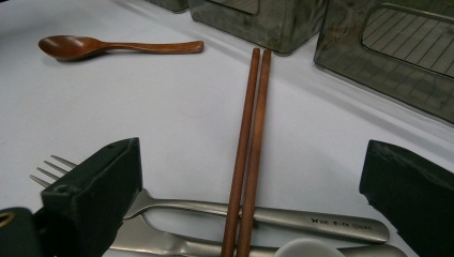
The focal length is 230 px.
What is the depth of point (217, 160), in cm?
15.6
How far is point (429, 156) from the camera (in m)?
0.144
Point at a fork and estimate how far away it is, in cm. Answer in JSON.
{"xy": [339, 226], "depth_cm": 11.9}
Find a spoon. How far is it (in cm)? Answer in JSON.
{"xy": [66, 47], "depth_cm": 25.2}
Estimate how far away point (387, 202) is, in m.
0.074
